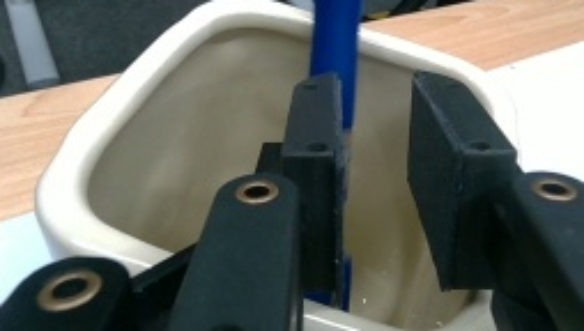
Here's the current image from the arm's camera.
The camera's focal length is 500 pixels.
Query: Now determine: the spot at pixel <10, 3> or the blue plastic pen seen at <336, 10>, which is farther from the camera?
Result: The spot at pixel <10, 3> lies farther out.
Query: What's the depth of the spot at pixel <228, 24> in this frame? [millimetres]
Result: Roughly 125 mm from the viewpoint.
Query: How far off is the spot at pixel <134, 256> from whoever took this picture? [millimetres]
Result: The spot at pixel <134, 256> sits about 74 mm away.
